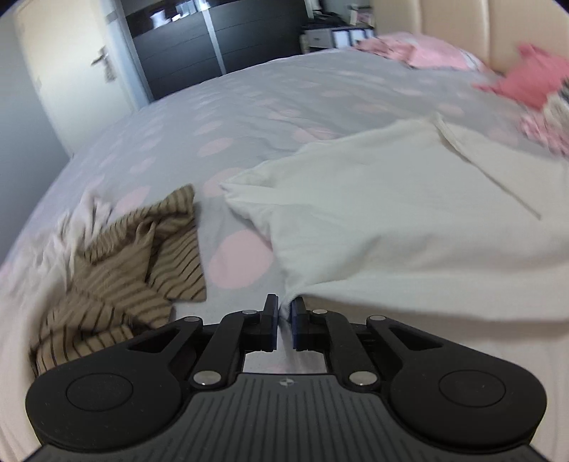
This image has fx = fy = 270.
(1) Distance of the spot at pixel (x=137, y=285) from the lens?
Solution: 8.4 inches
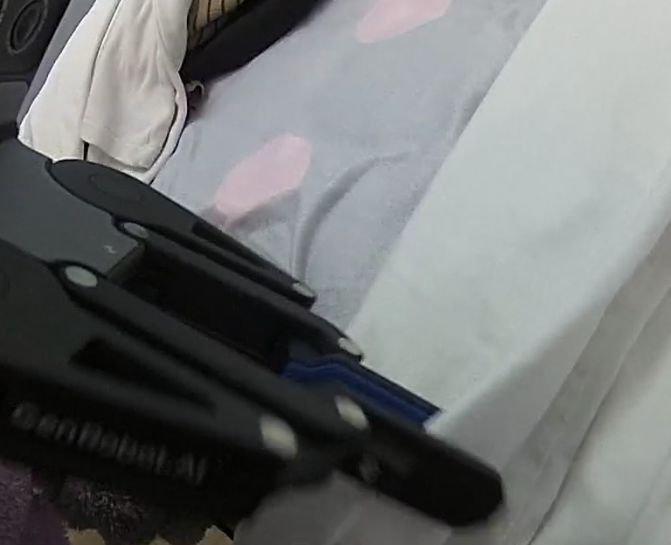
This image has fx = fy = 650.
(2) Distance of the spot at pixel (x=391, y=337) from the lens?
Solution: 9.2 inches
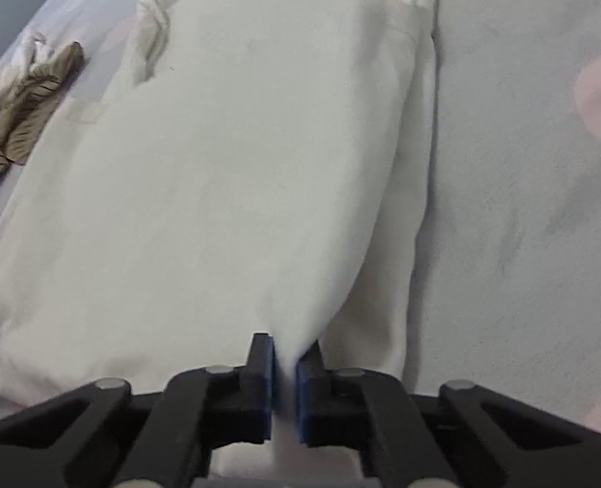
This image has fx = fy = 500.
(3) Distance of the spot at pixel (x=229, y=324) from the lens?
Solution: 6.5 inches
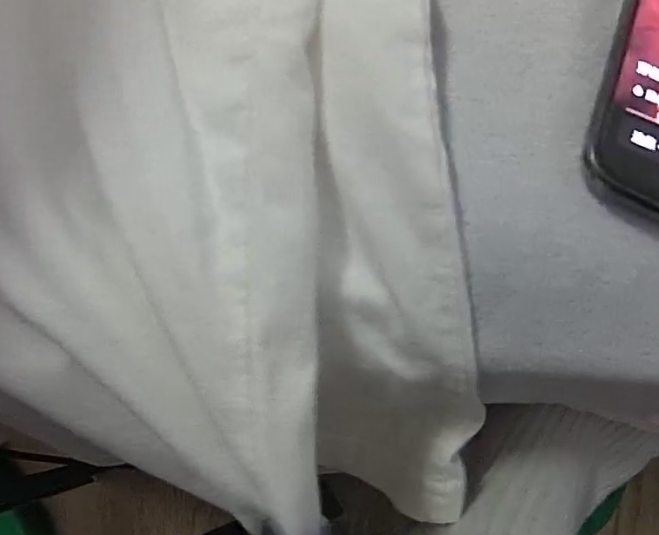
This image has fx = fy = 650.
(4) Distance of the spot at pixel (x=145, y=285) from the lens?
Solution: 6.0 inches
